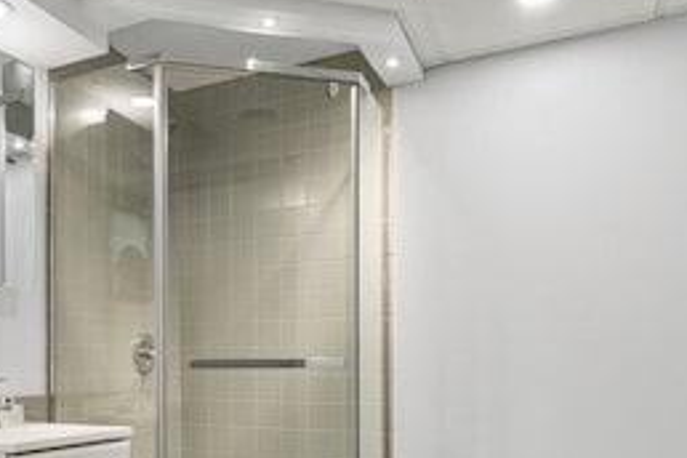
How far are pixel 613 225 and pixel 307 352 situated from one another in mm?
1061

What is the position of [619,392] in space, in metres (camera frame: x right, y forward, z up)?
(0.85, 2.55, -0.55)

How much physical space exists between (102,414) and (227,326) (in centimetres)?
59

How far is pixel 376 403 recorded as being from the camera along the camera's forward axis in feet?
8.87

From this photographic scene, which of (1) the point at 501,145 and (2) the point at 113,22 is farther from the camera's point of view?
(1) the point at 501,145

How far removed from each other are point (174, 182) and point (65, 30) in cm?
62

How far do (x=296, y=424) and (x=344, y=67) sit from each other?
132cm

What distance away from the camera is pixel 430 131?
287cm

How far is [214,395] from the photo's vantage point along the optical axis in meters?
2.55

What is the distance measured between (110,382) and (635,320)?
172 centimetres

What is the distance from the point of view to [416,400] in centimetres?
272

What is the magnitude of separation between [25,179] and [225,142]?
773 mm

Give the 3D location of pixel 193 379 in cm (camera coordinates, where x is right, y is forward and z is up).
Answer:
(-55, 250, -55)

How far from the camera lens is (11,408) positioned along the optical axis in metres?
1.86

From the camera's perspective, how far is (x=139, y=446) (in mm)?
2304

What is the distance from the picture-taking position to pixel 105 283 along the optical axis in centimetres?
241

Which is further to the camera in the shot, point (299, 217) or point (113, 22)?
point (299, 217)

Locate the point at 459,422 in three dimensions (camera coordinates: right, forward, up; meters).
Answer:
(0.40, 2.67, -0.71)

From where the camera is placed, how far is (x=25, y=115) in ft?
7.34

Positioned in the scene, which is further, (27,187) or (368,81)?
(368,81)

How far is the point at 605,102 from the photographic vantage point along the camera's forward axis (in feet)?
8.93
